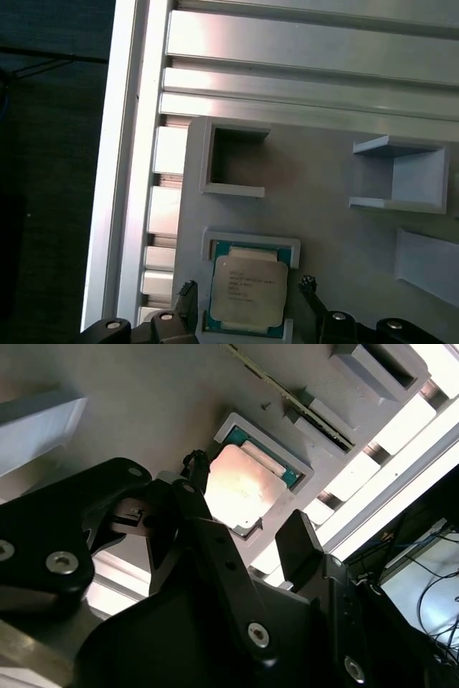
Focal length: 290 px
point-to-point distance the surface at (275, 166)–the grey fixture at (336, 244) - 6.4 centimetres
range the surface at (68, 241) to the surface at (32, 309) - 27.0 centimetres
depth at the surface at (422, 202) - 15.1 centimetres
the grey fixture at (336, 244) depth - 18.2 centimetres
viewer distance to the surface at (380, 99) - 19.1 centimetres
distance camera to the surface at (275, 166) - 18.3 centimetres
the surface at (172, 138) ↔ the surface at (422, 202) distance - 15.2 centimetres
